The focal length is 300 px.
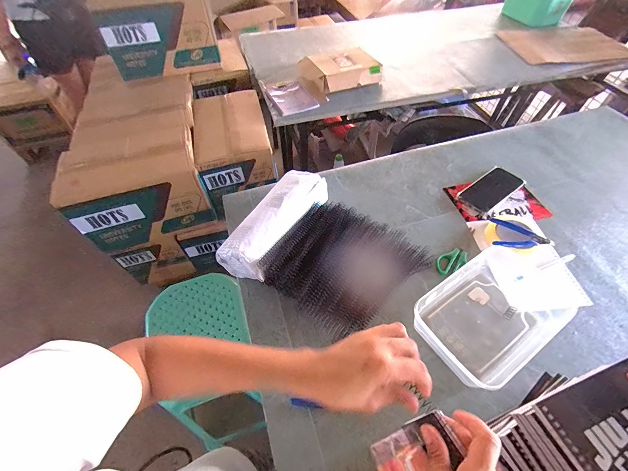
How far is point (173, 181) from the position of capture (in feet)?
3.468

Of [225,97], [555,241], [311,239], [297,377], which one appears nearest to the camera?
[297,377]

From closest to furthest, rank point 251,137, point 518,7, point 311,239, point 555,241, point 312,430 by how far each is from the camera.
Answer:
point 312,430
point 311,239
point 555,241
point 251,137
point 518,7

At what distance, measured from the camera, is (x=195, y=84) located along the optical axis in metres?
1.497

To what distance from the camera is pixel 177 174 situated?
3.405ft

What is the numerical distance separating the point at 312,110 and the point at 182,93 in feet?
2.680

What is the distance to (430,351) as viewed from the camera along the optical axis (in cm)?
50.3

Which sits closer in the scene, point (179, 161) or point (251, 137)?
point (179, 161)

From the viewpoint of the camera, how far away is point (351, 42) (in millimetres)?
1711

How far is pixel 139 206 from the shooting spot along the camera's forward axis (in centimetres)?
110.6

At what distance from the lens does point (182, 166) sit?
40.40 inches

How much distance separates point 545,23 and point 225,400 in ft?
8.953

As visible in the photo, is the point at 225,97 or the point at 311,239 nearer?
the point at 311,239

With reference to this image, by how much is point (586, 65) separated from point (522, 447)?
189.6 cm

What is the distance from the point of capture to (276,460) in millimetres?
424

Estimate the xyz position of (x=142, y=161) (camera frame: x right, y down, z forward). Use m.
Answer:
(-0.610, -0.263, 1.054)

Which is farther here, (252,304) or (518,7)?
(518,7)

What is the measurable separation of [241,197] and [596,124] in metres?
1.074

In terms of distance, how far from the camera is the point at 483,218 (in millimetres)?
677

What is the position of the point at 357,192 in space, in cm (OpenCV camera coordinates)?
(10.7, -10.8, 73.6)

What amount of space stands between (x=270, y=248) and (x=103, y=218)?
91.1cm

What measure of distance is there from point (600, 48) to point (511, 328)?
2041mm

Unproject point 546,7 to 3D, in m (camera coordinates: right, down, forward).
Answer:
(1.407, -1.385, 1.798)
